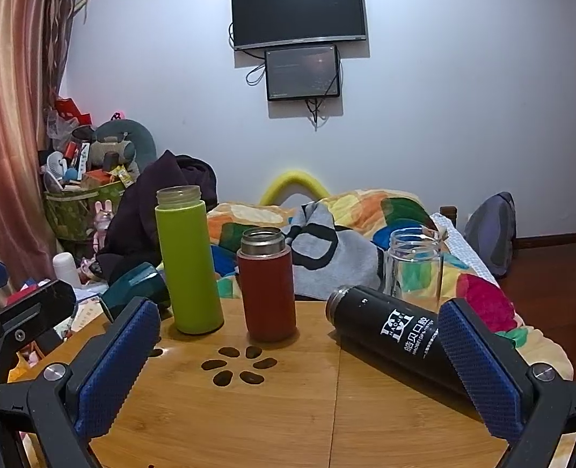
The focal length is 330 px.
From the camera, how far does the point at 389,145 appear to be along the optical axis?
5.811 ft

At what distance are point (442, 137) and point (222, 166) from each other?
132.0cm

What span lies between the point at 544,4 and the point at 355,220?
2.028 m

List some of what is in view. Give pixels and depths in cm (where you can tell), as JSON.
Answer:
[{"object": "round bamboo table", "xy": [282, 432], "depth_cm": 24.3}, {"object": "clear glass cup", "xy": [414, 263]}, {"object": "black cup", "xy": [403, 338], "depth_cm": 28.6}, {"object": "dark teal cup", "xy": [137, 282], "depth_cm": 42.0}, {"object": "tall green cup", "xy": [188, 261], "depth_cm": 37.7}, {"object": "shorter red cup", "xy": [266, 285], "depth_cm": 35.9}]

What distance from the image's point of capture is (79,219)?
5.506 feet

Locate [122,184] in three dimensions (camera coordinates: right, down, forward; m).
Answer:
(-0.963, -0.274, 1.746)

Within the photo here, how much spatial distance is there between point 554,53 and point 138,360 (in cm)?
245.6

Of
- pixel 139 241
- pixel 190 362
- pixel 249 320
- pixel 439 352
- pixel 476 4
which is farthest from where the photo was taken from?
pixel 476 4

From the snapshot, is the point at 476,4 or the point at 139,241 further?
the point at 476,4

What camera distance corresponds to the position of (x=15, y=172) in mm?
1416

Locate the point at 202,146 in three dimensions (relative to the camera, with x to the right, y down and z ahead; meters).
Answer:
(-0.528, -0.530, 1.935)

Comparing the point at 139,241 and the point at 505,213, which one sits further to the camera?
the point at 505,213

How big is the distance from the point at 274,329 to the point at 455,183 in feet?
5.820

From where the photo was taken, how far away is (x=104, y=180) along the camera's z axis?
65.13 inches

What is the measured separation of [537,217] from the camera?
174.8cm

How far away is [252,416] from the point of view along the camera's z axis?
0.263m

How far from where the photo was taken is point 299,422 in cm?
25.4

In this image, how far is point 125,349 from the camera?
87 millimetres
